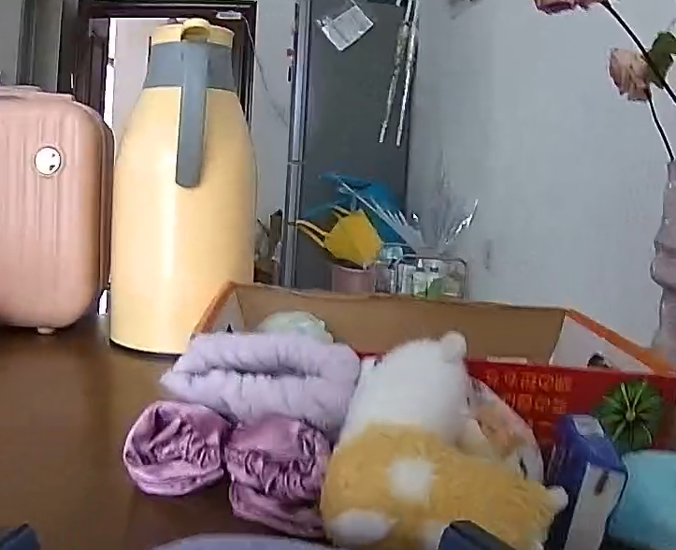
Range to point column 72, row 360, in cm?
around 58 centimetres

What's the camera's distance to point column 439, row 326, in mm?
around 648 millimetres

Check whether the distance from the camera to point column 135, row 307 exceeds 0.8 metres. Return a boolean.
false

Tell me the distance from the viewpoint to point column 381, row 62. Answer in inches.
around 127 inches

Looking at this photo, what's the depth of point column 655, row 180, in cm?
around 123 centimetres

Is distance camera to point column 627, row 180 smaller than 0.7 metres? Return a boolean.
false

